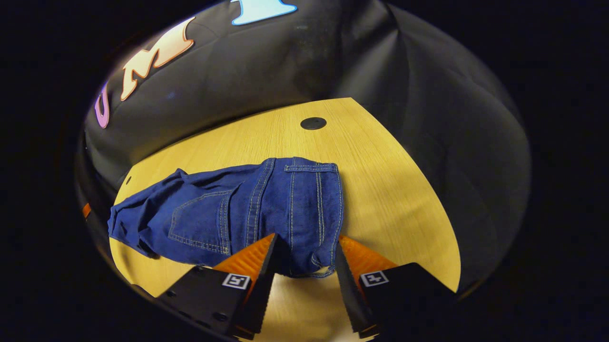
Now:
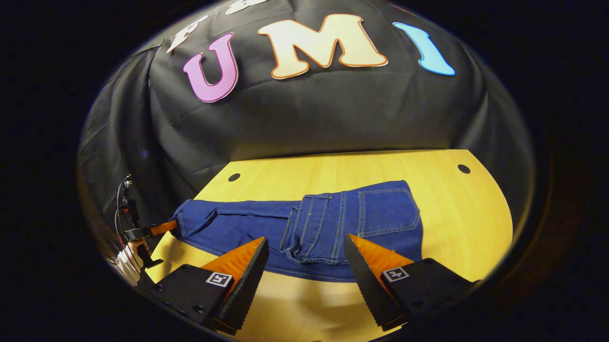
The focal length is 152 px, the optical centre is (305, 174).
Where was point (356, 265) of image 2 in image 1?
on the gripper
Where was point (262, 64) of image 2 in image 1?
out of view
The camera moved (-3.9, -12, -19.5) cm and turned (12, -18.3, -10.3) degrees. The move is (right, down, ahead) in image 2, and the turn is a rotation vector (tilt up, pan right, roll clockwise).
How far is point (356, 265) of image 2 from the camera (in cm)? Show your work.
In image 1: it moves with the camera, so can't triangulate
Estimated depth ≈ 10.2 cm
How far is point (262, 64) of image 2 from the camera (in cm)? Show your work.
In image 1: out of view, so can't triangulate
Estimated depth ≈ 36.2 cm
